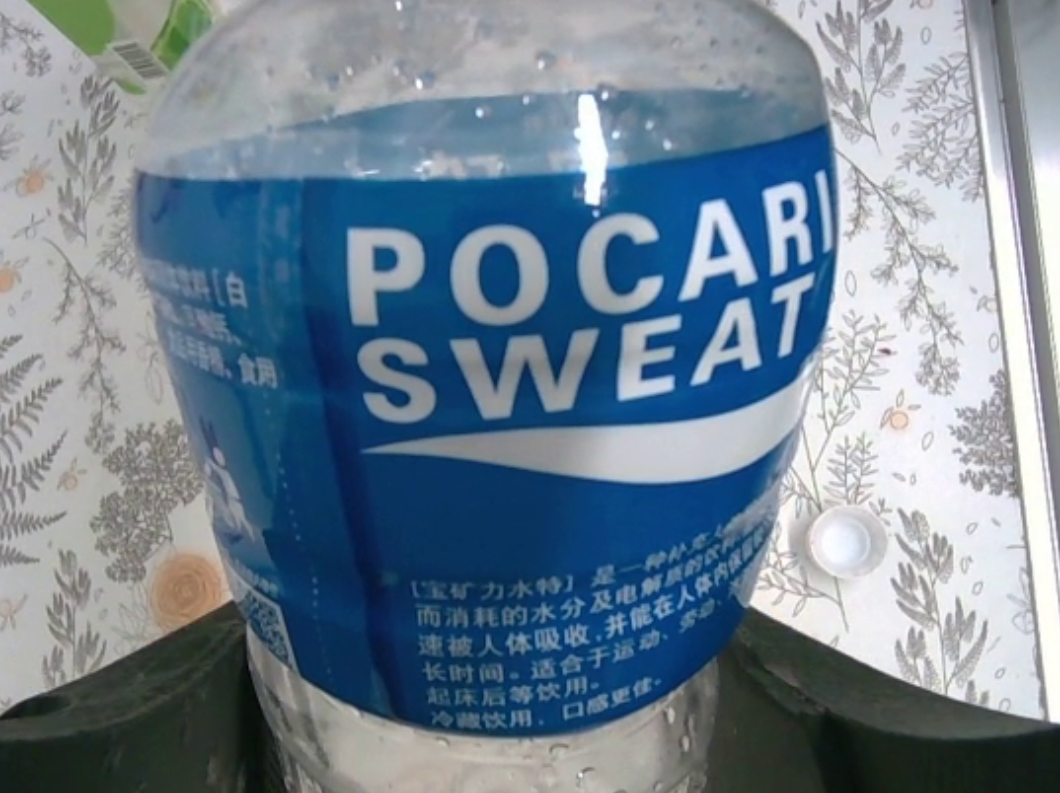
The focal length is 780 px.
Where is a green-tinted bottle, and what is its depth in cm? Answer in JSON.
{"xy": [125, 22], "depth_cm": 34.4}
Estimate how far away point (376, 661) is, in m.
0.065
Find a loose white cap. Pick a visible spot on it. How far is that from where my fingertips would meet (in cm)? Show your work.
Where the fingertips would meet: pixel (496, 564), depth ~ 14.9 cm
Loose white cap: pixel (847, 539), depth ~ 32.1 cm
Ahead = object depth - fingertip depth = 32.1 - 14.9 = 17.2 cm
Right of the fingertips ~ 14.8 cm
Down from the fingertips ~ 1.1 cm
Total distance = sqrt(ahead**2 + right**2 + down**2) = sqrt(17.2**2 + 14.8**2 + 1.1**2) = 22.7 cm
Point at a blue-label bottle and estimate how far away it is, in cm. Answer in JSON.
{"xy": [518, 369], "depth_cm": 5.3}
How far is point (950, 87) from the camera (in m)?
0.346
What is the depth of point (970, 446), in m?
0.325
